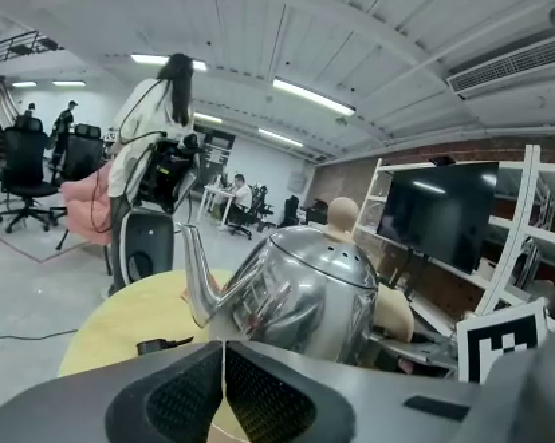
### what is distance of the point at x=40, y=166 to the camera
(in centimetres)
I'd estimate 121.2 centimetres.

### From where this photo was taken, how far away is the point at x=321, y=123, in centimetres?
Roughly 454.4 centimetres from the viewpoint.

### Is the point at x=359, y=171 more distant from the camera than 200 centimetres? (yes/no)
Yes.

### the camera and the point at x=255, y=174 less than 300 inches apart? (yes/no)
Yes.

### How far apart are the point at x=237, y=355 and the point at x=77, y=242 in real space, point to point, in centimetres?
~221.7 centimetres

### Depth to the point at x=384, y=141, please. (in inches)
Around 152.3 inches.

